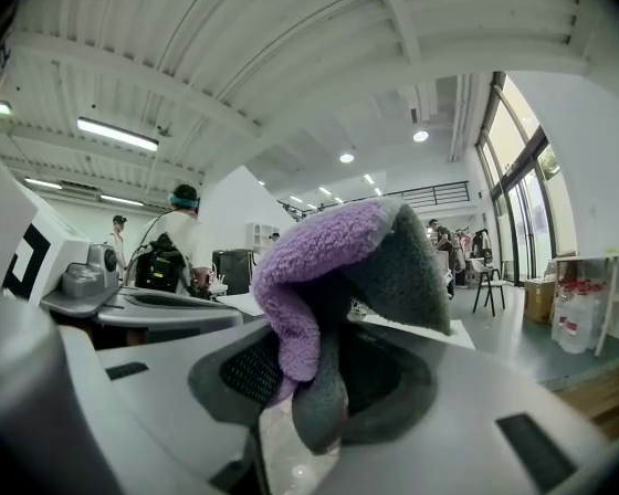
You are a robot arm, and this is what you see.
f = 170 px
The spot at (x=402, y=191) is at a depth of 529.7 centimetres.
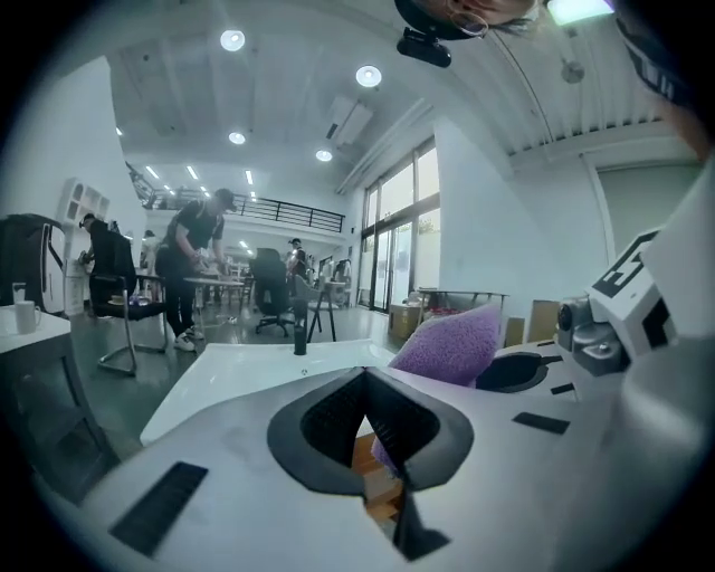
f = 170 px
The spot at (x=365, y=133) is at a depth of 353.0 centimetres.
